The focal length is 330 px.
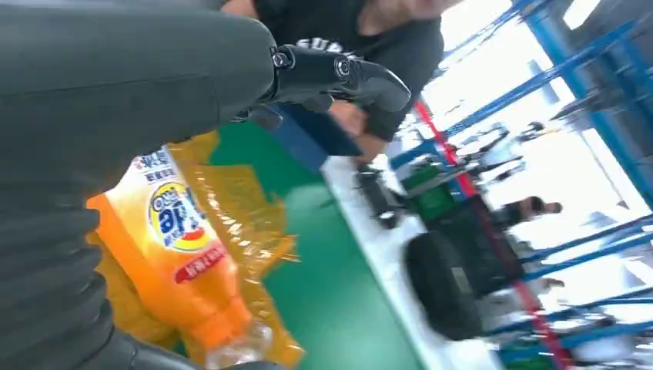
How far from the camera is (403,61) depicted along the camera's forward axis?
76.1cm

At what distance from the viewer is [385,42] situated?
75.3 centimetres

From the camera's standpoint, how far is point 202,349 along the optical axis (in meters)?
0.282

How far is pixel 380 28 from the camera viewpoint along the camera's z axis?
29.09 inches

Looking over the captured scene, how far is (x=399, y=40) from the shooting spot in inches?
29.36

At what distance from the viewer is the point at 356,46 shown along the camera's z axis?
0.774 meters
